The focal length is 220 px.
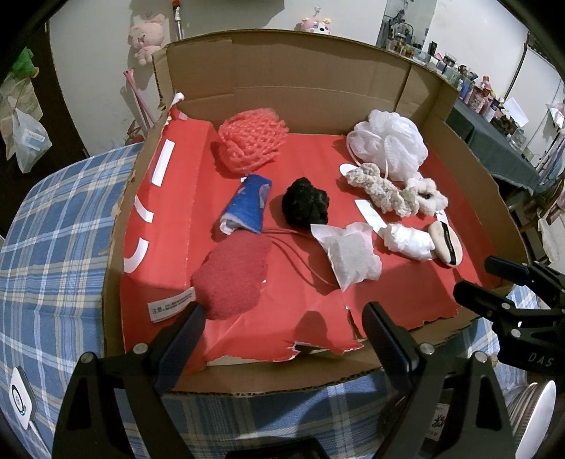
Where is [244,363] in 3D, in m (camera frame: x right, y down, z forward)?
(-0.025, 0.078, 0.126)

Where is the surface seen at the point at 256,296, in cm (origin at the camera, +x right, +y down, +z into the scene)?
(-1.7, 3.3, 13.6)

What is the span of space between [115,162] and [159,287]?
8.97 inches

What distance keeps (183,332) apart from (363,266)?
0.128 m

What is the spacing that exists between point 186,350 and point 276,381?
2.00 inches

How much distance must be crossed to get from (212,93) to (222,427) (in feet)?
1.008

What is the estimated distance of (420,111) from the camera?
0.223 m

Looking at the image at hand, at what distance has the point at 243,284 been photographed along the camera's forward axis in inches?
5.11

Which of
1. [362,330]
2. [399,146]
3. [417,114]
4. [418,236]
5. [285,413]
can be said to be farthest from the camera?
[417,114]

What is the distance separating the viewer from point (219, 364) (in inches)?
4.85

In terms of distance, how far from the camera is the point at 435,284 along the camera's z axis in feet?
0.553

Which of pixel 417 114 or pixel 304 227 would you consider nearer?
pixel 304 227

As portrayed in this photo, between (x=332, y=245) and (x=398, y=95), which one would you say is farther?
(x=398, y=95)

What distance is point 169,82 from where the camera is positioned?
0.155 metres

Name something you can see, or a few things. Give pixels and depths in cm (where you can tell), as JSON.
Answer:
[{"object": "white mesh puff", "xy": [392, 143]}, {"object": "white rolled cloth", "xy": [410, 242], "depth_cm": 16.9}, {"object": "black fluffy ball", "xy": [305, 201], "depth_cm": 16.1}, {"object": "pink foam net", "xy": [251, 139]}, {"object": "blue cloth", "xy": [249, 205], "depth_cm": 15.9}, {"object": "round powder puff", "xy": [445, 242], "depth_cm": 17.8}]

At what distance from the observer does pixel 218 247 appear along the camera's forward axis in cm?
14.1

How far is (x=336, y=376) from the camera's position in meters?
0.100

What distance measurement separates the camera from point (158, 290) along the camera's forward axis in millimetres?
125
